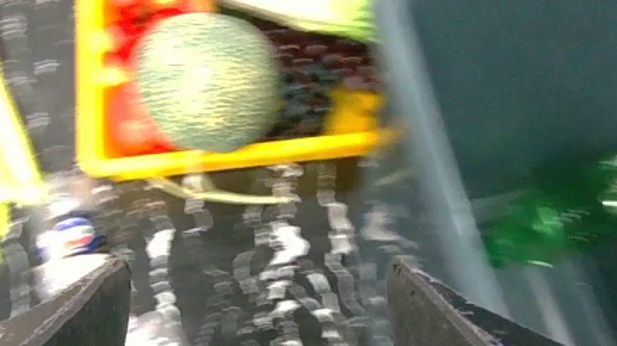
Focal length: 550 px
Prompt: Is it accurate to tell a viewer of this photo that the round green melon sits on the right side of the green bottle at column 574, row 206?
Response: no

Prompt: Which side of the green bottle at column 574, row 206 needs a block so the round green melon can't slide sideways into it, right or left, from the camera's view?
Response: left

Prompt: Were the photo printed and hung upside down on a wall, which of the round green melon or the green bottle at column 574, row 206 would be seen nearer the ceiling?
Response: the green bottle

